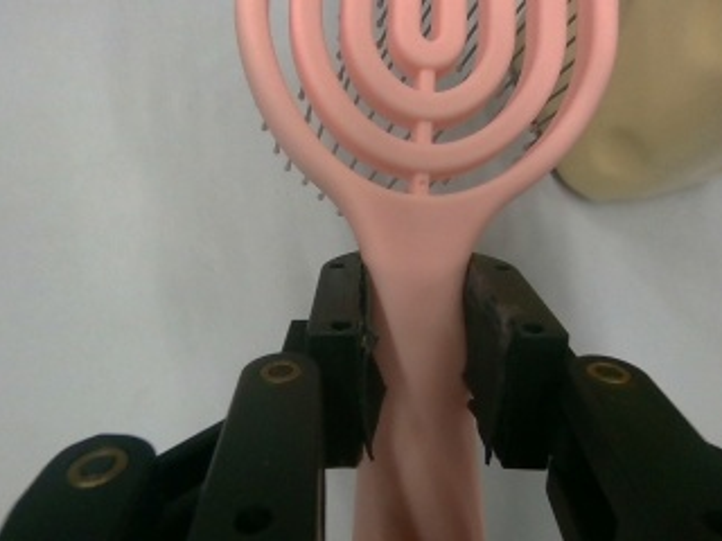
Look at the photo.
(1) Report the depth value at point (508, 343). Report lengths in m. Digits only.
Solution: 0.072
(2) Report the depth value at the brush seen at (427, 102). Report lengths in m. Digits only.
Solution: 0.086
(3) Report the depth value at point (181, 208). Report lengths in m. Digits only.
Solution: 0.157
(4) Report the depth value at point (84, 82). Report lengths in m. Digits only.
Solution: 0.161
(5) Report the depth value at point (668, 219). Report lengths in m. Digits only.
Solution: 0.190
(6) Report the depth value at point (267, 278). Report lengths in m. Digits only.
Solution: 0.157
